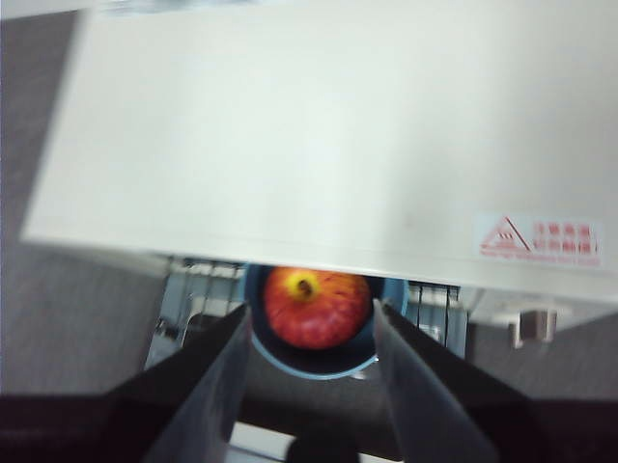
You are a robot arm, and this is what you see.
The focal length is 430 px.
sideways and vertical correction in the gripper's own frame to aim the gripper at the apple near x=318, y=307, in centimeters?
0.1 cm right, then 7.6 cm down
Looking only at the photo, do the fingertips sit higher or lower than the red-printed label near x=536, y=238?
lower
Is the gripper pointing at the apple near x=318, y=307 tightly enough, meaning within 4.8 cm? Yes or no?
no
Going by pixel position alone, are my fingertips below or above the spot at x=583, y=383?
above
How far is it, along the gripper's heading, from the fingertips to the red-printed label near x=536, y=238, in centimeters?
around 7.1 cm
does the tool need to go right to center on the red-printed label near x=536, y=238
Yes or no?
yes
